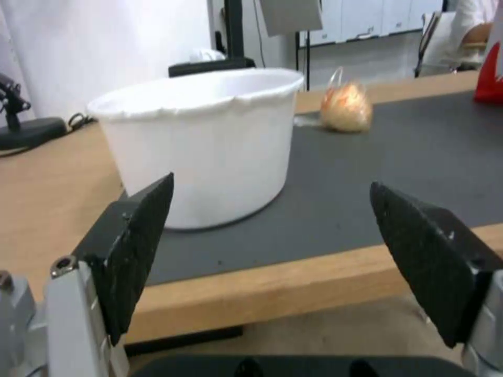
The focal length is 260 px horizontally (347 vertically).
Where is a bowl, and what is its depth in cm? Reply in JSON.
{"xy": [205, 147], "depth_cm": 20.8}
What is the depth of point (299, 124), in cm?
47.3
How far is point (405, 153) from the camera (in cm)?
33.8
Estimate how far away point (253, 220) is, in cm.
25.3
